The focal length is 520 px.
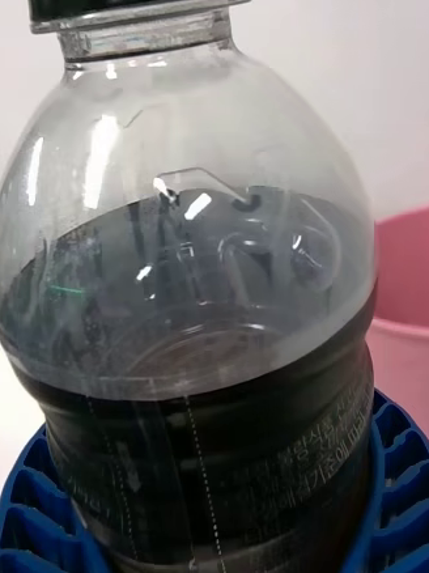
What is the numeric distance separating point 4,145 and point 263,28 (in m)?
0.538

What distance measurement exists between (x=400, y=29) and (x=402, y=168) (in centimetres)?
10.0

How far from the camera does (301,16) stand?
1.230 ft

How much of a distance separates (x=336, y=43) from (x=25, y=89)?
0.473 meters

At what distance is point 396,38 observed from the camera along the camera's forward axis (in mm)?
339

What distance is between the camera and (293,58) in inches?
15.64

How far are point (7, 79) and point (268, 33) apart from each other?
45.2cm

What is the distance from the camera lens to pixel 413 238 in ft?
1.173

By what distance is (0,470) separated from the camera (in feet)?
1.951

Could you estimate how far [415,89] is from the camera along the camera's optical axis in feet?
1.144

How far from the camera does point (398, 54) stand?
1.129ft

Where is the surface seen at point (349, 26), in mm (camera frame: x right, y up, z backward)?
(99, 189, -356)

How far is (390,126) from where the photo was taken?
1.225 ft

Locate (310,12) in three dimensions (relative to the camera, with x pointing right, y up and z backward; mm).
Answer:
(73, 207, -369)

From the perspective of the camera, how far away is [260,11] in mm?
394

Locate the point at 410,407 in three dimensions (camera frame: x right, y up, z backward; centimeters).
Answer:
(9.8, -6.0, -26.1)
